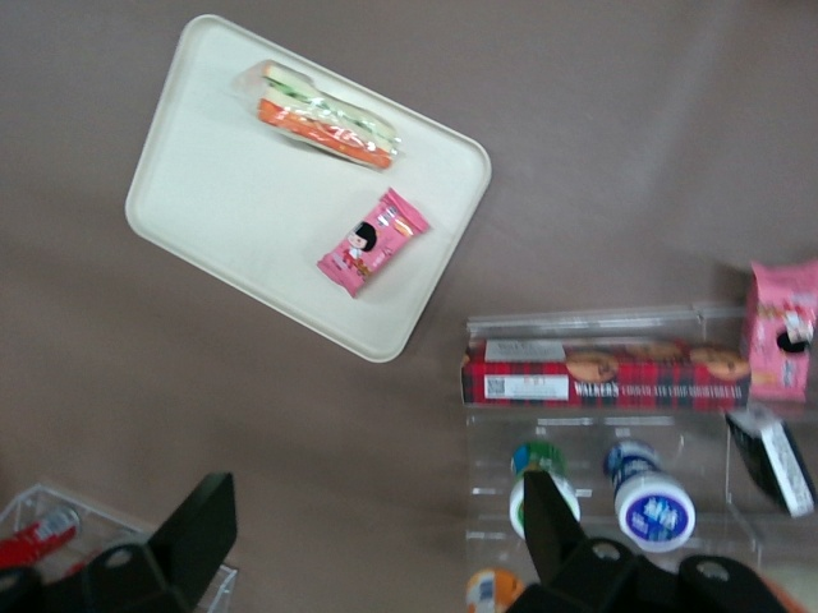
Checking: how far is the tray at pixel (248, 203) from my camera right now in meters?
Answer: It's roughly 0.574 meters from the lens.
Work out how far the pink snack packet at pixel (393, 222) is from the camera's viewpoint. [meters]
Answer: Around 0.512 meters.
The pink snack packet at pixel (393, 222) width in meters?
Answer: About 0.050 meters across.
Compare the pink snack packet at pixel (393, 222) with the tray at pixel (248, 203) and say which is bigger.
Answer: The tray is bigger.
